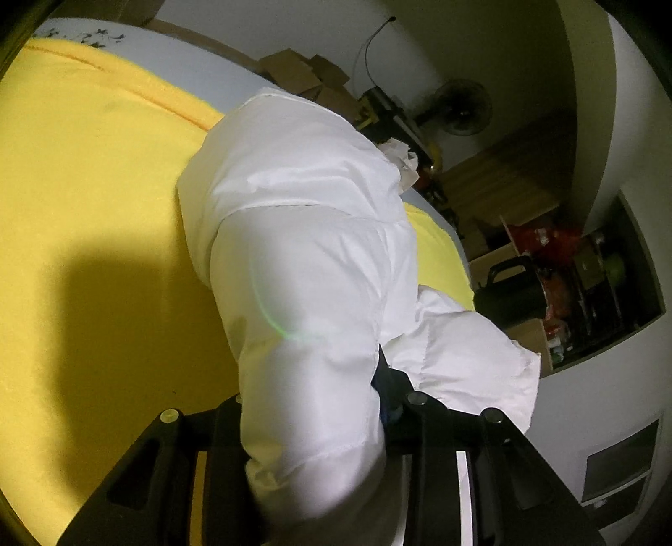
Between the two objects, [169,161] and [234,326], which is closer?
[234,326]

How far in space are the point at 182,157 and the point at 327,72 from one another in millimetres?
1357

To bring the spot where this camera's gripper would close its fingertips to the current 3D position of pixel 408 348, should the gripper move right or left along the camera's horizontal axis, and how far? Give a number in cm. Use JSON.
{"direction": "right", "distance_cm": 4.3}

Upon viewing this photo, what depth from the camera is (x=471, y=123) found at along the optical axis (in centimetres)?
129.4

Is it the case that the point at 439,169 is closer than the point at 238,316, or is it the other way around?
the point at 238,316

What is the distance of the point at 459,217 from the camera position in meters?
2.04

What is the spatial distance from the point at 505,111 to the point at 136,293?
256.1 cm

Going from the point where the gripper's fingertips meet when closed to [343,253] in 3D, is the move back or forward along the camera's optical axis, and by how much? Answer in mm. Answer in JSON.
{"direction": "back", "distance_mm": 38}

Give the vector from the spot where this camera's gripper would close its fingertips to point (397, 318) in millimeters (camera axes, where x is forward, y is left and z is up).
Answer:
(11, -37, 15)

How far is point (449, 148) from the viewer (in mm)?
1921

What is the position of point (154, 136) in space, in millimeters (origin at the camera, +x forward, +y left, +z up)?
(163, 158, 130)

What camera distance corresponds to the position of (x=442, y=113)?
1.32 m

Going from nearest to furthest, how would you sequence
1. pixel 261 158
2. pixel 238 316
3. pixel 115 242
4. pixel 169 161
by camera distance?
pixel 238 316, pixel 261 158, pixel 115 242, pixel 169 161

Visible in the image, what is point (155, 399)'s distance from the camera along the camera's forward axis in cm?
11.6

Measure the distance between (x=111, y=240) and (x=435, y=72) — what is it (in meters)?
2.01

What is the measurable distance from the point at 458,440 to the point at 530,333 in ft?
5.72

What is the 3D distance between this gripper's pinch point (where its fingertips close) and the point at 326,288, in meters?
0.06

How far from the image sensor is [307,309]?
0.240 feet

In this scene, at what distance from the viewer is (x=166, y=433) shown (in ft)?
0.18

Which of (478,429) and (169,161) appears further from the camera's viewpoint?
(169,161)

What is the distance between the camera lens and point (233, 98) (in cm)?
25.8

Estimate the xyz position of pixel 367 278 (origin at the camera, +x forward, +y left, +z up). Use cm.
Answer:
(9.6, -1.4, 0.1)

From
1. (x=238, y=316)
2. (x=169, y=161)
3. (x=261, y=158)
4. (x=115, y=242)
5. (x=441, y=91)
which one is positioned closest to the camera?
(x=238, y=316)

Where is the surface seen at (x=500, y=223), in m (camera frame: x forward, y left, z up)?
(1.751, -1.390, 0.479)

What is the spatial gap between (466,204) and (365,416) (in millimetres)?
2390

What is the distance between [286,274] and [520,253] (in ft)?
6.71

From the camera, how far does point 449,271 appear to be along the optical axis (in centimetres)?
61.5
